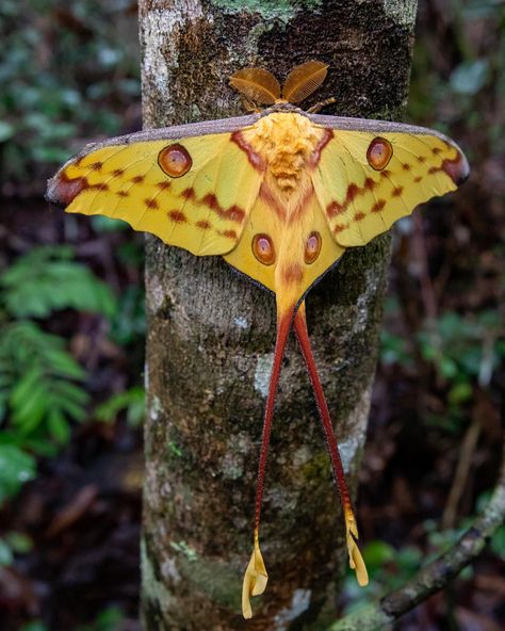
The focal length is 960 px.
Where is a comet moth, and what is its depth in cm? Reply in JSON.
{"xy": [269, 210], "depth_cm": 42.3}
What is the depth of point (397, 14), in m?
0.41
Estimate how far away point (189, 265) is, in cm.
45.0
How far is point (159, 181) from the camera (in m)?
0.42
